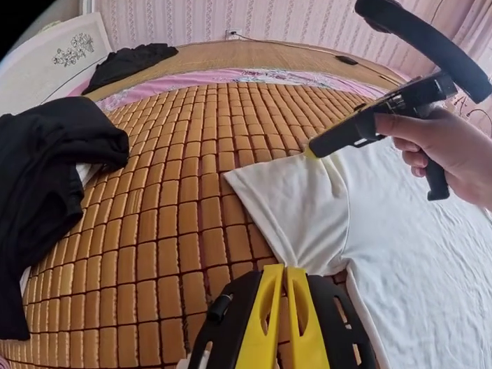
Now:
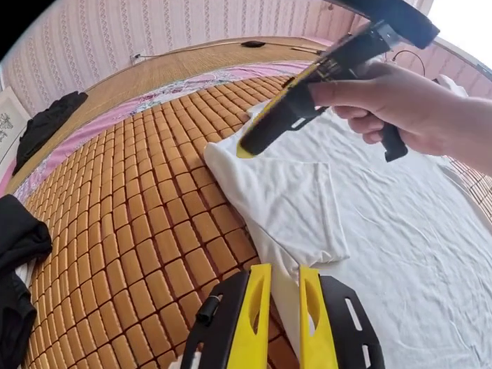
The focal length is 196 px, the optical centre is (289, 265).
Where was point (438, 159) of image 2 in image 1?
[491, 217]
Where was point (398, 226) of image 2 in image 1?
[458, 259]
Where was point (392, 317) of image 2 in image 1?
[446, 327]
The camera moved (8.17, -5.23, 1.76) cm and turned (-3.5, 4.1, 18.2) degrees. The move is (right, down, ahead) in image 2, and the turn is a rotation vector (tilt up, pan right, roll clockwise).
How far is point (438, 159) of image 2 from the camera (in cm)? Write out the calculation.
Same point in image 1: (491, 217)
Lens distortion: too large to triangulate
Estimated depth ≈ 31.9 cm
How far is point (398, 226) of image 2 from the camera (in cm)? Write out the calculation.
Same point in image 1: (458, 259)
Lens distortion: too large to triangulate
Estimated depth ≈ 23.6 cm
